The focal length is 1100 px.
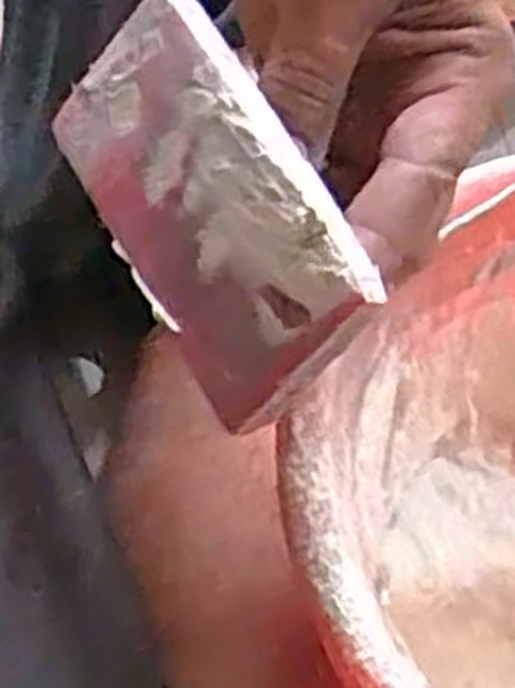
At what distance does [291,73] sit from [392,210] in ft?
0.16

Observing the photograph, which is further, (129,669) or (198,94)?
(129,669)

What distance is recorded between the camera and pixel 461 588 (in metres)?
0.48

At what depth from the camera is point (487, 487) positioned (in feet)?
1.61

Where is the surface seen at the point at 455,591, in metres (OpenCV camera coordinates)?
(0.083, 0.103, 0.483)

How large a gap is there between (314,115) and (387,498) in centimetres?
20.7

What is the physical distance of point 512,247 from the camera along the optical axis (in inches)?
16.23

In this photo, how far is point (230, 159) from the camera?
0.29 meters

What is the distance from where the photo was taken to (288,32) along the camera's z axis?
0.30 metres

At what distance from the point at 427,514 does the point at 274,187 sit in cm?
25.2

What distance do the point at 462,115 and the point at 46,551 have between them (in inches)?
7.18

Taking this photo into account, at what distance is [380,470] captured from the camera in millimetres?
451

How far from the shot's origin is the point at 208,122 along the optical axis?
29.3 cm

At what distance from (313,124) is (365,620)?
0.448 ft

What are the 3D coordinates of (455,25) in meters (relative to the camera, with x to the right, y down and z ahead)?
(0.056, -0.090, 0.305)

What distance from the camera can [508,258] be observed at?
0.42m

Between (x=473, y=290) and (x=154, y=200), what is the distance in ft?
0.53

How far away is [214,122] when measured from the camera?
0.29m

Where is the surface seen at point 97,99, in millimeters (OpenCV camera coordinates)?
(-48, -73, 322)
